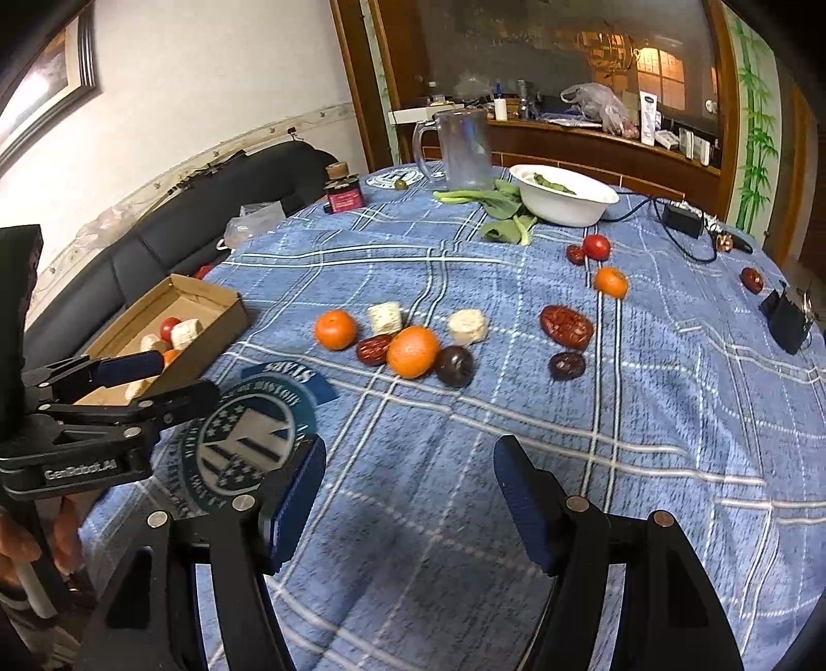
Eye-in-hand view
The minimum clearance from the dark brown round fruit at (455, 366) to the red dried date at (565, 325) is 67mm.
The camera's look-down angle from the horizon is 42 degrees.
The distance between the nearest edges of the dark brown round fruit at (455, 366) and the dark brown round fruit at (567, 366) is 53mm.
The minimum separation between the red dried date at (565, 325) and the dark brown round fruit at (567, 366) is 13mm.
